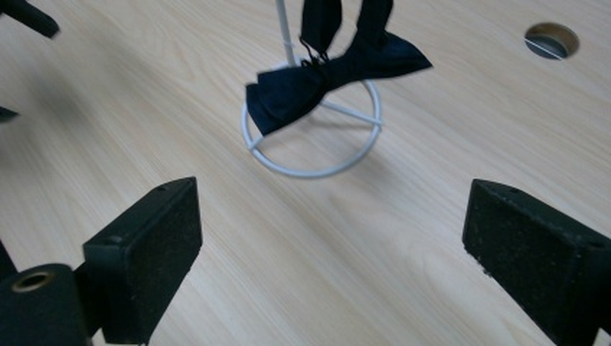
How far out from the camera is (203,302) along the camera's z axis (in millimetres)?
252

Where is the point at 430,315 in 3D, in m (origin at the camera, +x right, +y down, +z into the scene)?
(0.093, 0.106, 0.233)

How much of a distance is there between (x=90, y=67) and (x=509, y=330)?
0.487 meters

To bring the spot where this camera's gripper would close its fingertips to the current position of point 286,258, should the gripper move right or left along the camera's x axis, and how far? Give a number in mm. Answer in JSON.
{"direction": "left", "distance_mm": 24}

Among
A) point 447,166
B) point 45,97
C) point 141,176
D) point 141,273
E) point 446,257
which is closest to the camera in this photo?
point 141,273

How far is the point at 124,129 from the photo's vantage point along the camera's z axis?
0.326 metres

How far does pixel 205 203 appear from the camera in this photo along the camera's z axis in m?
0.284

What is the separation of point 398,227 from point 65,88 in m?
0.392

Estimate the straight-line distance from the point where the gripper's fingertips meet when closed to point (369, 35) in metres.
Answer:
0.112

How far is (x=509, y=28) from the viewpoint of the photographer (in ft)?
1.056

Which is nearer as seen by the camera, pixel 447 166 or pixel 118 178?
pixel 447 166

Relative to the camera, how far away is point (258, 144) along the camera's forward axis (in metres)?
0.300

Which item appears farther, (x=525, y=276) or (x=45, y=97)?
(x=45, y=97)

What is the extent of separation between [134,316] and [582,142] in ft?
1.145

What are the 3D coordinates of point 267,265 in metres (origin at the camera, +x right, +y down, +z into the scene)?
(-0.031, 0.077, 0.258)

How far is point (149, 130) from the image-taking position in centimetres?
32.1

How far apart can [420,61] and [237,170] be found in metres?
0.181

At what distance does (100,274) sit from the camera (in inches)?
2.38

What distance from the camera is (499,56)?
0.310 meters

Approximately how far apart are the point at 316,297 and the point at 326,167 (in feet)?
0.361

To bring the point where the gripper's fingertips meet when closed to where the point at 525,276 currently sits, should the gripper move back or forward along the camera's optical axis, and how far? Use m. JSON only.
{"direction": "back", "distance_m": 0.038}

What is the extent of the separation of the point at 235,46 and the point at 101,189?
204 millimetres

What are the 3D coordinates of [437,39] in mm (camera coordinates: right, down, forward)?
(139, -139, 326)

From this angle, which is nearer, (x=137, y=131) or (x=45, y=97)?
(x=137, y=131)

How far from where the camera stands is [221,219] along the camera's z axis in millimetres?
277

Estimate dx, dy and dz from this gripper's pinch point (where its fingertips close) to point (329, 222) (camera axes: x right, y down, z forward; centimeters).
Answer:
(1.2, 3.6, 15.4)

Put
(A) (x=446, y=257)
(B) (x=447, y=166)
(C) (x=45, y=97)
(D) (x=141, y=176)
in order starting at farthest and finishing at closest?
1. (C) (x=45, y=97)
2. (D) (x=141, y=176)
3. (B) (x=447, y=166)
4. (A) (x=446, y=257)
